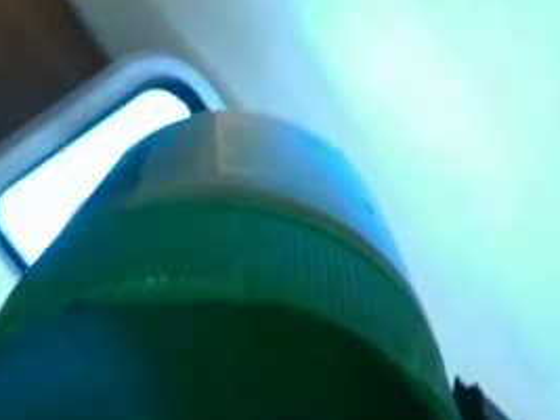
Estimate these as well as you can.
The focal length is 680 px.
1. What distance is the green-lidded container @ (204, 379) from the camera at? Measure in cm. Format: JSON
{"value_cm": 7.5}
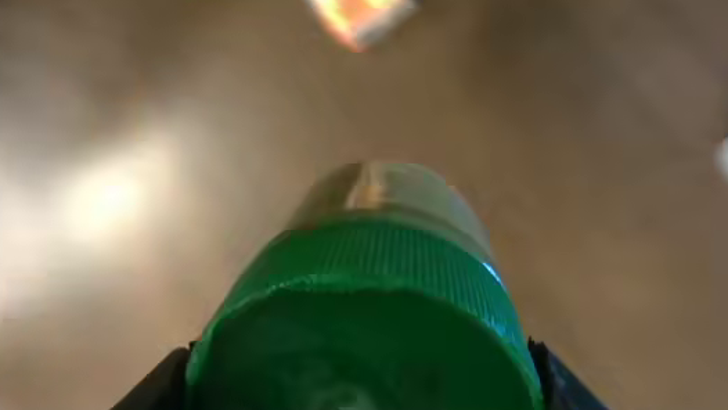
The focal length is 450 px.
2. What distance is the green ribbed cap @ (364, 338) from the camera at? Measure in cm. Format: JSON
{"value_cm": 7.3}
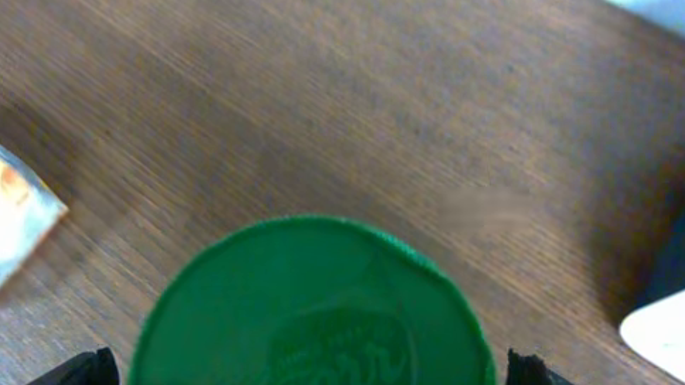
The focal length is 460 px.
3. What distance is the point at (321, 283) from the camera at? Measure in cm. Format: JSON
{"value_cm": 8.4}
